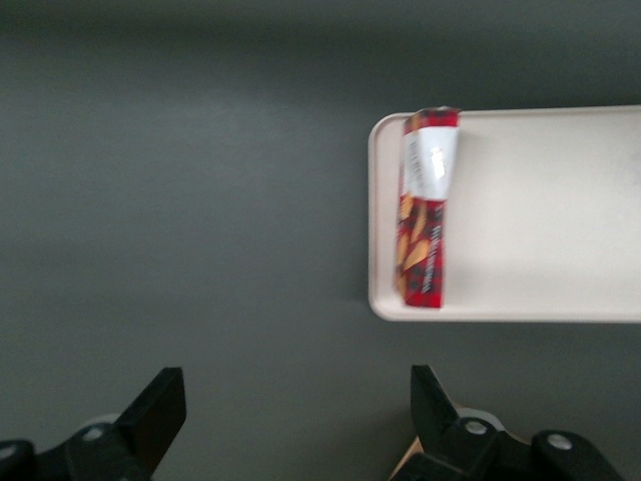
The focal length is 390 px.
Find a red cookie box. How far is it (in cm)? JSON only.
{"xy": [425, 215], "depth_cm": 41.6}
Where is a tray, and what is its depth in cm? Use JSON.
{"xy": [541, 221], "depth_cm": 48.6}
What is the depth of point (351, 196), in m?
0.506
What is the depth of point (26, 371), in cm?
59.4
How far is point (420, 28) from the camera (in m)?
0.466
